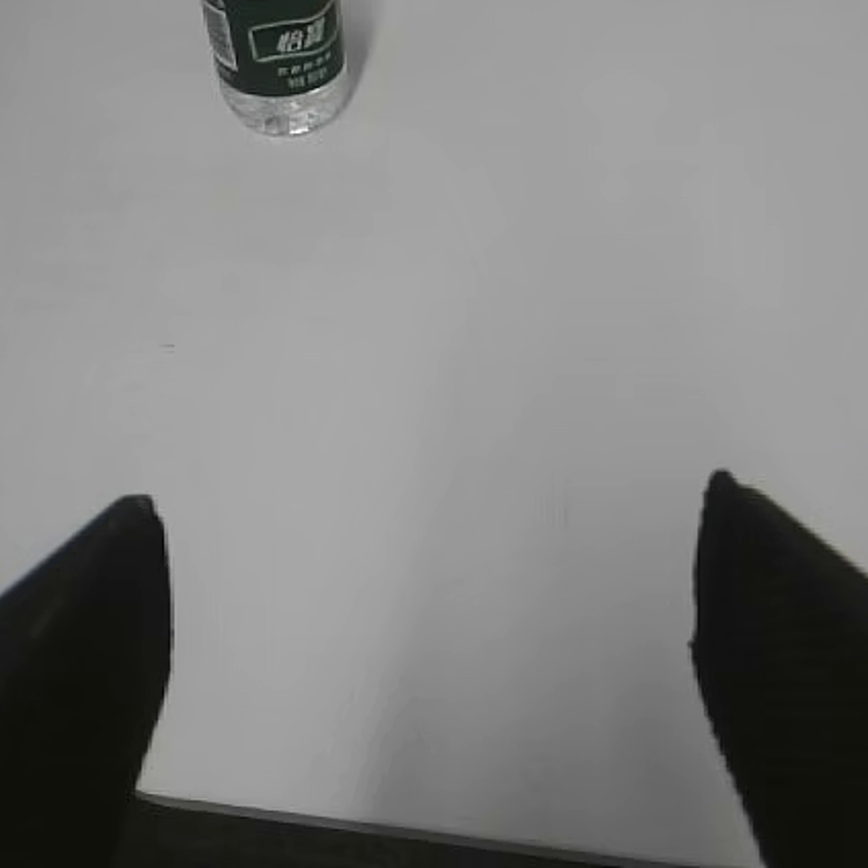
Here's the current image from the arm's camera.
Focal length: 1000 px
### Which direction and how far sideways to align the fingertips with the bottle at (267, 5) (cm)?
left: 6.1 centimetres

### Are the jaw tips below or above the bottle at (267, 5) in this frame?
below

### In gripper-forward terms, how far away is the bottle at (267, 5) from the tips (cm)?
about 33.9 centimetres

